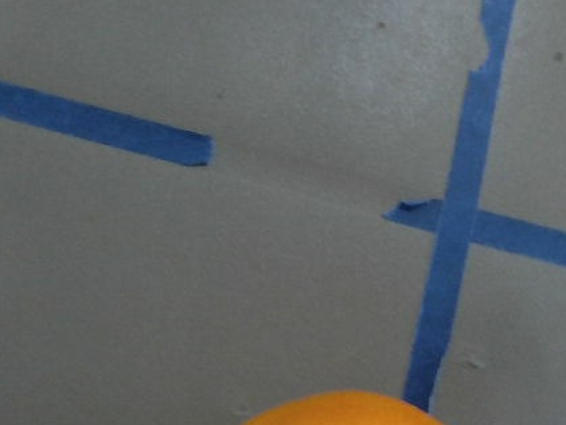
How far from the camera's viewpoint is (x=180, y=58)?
0.573 feet

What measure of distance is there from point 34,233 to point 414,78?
11.4cm

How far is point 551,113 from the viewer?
179 millimetres

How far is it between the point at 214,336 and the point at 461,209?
0.250ft

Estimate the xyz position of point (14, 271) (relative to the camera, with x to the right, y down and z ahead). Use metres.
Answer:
(-0.070, 0.015, 0.165)

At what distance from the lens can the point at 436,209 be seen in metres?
0.173

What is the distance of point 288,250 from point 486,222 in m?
0.056

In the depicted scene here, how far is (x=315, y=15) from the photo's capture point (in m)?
0.178

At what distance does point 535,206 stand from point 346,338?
6.5cm

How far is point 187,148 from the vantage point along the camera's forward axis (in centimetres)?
17.2

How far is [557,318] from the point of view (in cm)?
17.1

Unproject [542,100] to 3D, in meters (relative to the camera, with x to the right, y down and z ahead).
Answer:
(0.076, -0.033, 0.179)

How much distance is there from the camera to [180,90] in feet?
0.569

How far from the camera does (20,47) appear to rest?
17.2 centimetres

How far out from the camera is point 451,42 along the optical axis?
18.0 centimetres

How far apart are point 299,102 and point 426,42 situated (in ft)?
0.139

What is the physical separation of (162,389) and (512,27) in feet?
0.468

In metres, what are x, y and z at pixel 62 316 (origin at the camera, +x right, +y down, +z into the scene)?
(-0.057, 0.027, 0.165)
